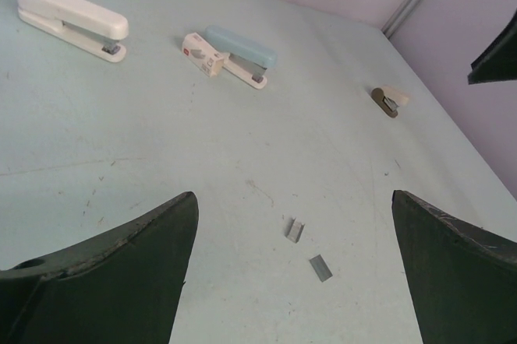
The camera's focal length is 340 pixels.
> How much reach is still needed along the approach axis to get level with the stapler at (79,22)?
The stapler at (79,22): 0.248 metres.
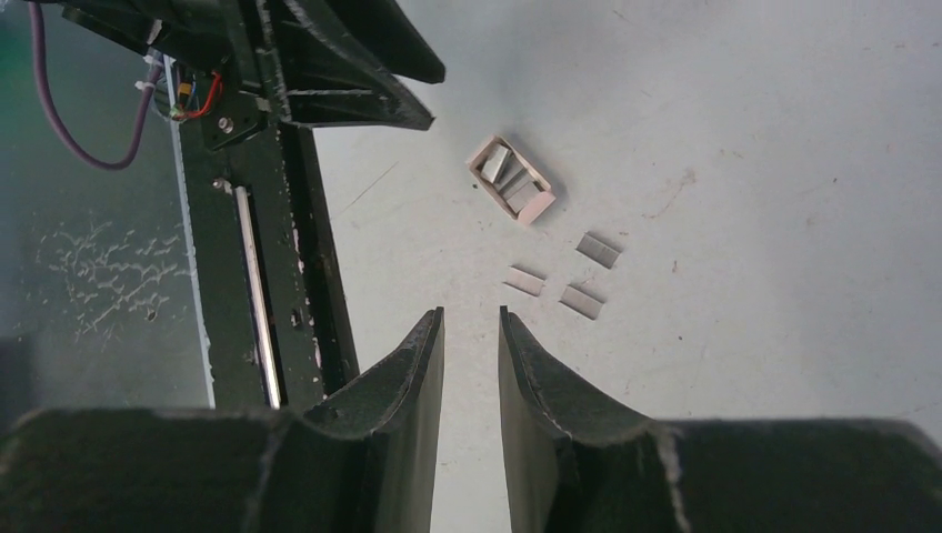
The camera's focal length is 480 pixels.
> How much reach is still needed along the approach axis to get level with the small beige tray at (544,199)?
The small beige tray at (544,199): 0.150 metres.
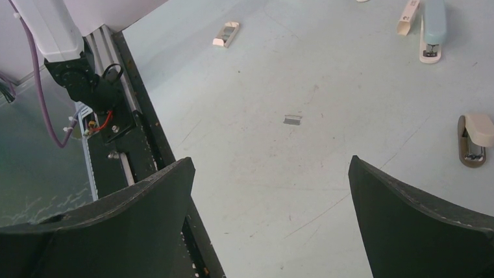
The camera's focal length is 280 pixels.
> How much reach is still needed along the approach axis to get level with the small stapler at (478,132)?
The small stapler at (478,132): 0.114 metres.
